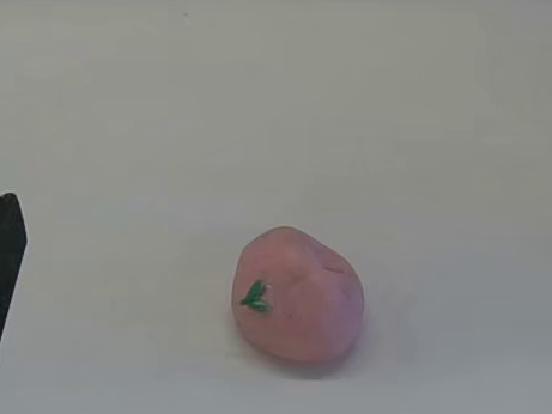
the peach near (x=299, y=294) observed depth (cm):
31
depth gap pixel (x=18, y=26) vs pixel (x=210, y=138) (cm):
14
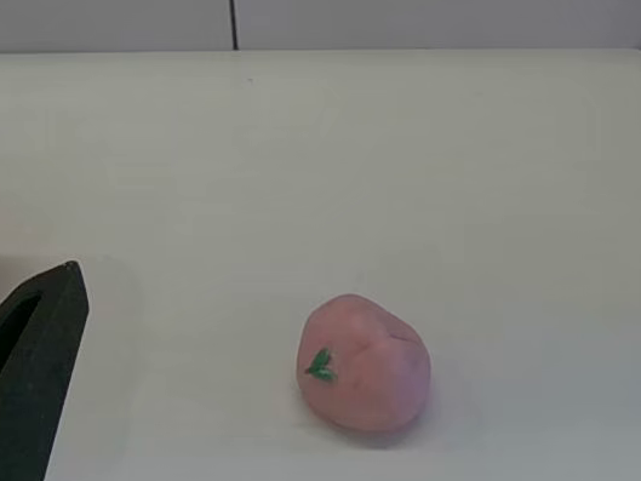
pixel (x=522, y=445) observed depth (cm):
32
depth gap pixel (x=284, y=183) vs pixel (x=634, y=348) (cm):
13
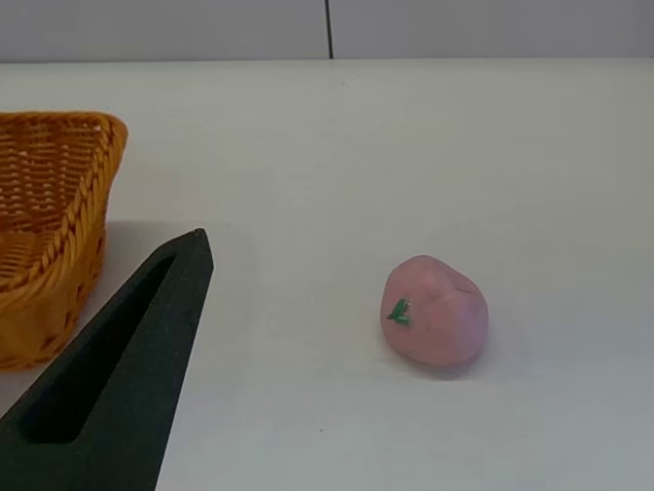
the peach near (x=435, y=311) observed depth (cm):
30
